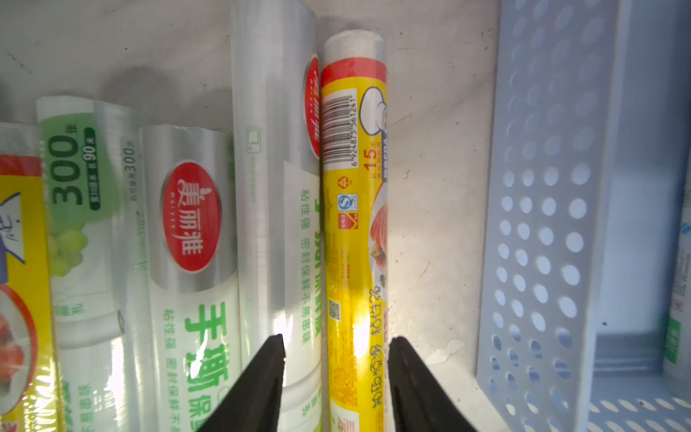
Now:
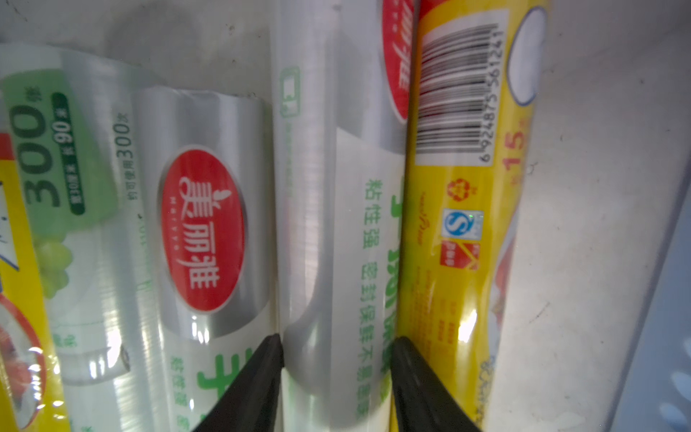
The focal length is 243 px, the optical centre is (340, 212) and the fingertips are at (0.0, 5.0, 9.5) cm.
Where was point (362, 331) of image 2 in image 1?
[303, 282]
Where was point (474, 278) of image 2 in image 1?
[357, 234]
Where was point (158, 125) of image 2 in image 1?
[163, 148]
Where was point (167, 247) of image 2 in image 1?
[166, 226]
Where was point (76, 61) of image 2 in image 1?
[102, 108]
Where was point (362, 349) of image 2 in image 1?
[303, 295]
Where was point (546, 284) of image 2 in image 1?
[426, 249]
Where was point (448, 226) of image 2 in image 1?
[340, 204]
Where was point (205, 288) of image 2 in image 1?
[193, 254]
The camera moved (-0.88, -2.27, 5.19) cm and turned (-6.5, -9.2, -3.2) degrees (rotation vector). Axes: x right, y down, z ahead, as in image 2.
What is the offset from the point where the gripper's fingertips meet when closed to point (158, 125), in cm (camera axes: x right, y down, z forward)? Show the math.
In image 1: (163, 148)
Lens distortion: small
Corrected for the turn = (163, 148) rotated by (6.5, 9.2, 3.2) degrees = (216, 117)
Parallax in x = 216 - 158 = 58 px
Pixels from centre = 216 - 340 = -124 px
Depth = (focal length * move right - pixels from centre * move ahead) / parallax = (243 * (-0.88) - (-124) * 5.19) / 58 = (-213.84 - (-643.56)) / 58 = 429.72 / 58 = 7.4 cm
Right of the camera: about -5.6 cm
Down from the camera: about -2.5 cm
From the fingertips = (right, down, depth) - fingertips = (-5.6, -2.5, 7.4) - (0.0, 5.0, 9.5) = (-5.6, -7.5, -2.1) cm
If I closed now, would that point be between the fingertips? no
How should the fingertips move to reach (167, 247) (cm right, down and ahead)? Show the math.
In image 1: (166, 226)
Lens distortion: small
Corrected for the turn = (166, 226) rotated by (6.5, 9.2, 3.2) degrees = (219, 191)
Parallax in y = 191 - 247 = -56 px
Pixels from centre = 191 - 212 = -21 px
Depth = (focal length * move down - pixels from centre * move ahead) / parallax = (243 * (-2.27) - (-21) * 5.19) / (-56) = (-551.61 - (-108.99)) / (-56) = -442.62 / (-56) = 7.9 cm
Right of the camera = (x - centre x) * depth / focal length = (167 - 340) * 7.9 / 243 = -5.6 cm
Down from the camera = (y - centre y) * depth / focal length = (247 - 212) * 7.9 / 243 = 1.1 cm
From the fingertips = (right, down, depth) - fingertips = (-5.6, 1.1, 7.9) - (0.0, 5.0, 9.5) = (-5.6, -3.9, -1.6) cm
If I closed now, would that point be between the fingertips? no
